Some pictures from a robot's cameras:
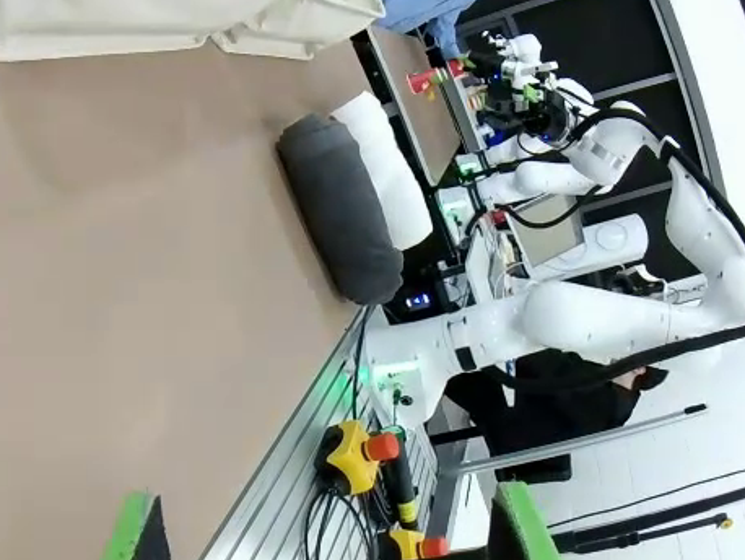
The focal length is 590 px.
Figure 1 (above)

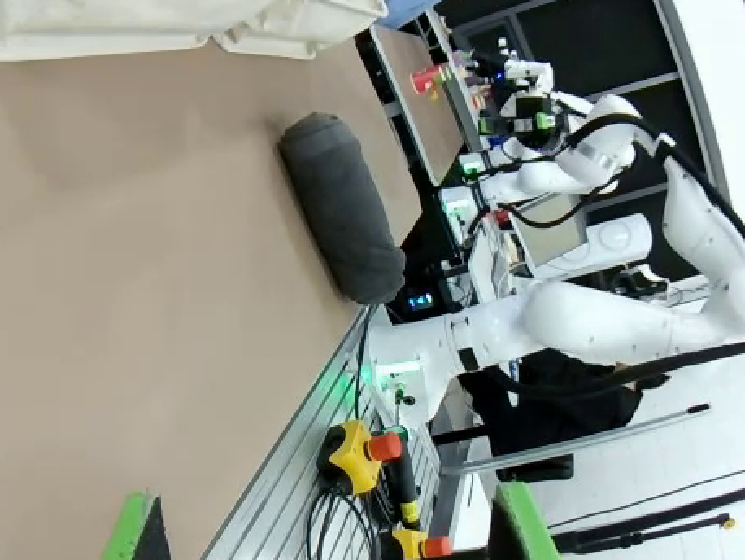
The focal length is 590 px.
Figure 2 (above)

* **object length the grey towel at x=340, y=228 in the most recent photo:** 21 cm
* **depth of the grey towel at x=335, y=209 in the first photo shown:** 59 cm
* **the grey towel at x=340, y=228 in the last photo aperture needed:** 8 cm
